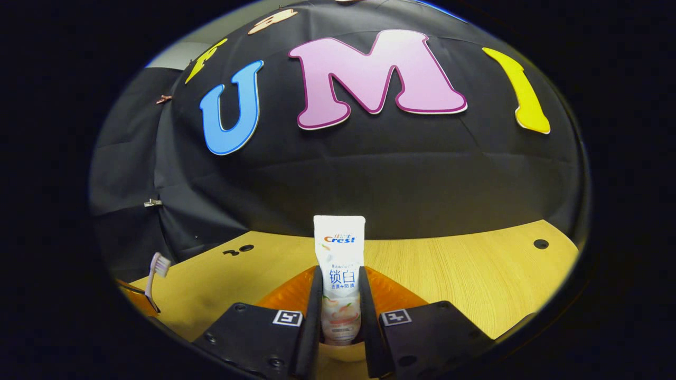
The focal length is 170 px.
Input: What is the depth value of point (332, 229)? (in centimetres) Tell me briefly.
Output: About 14.4 cm from the camera.
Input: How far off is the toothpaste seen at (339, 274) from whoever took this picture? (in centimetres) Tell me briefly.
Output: Approximately 12.5 cm.
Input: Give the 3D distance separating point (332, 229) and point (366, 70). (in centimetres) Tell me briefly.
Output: That's roughly 34.1 cm.
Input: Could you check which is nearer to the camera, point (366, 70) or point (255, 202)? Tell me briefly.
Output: Point (366, 70) is nearer.
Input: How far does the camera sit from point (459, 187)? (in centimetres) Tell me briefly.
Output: The camera is 29.1 cm from point (459, 187).
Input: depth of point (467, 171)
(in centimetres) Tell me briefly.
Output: 27.3 cm from the camera.
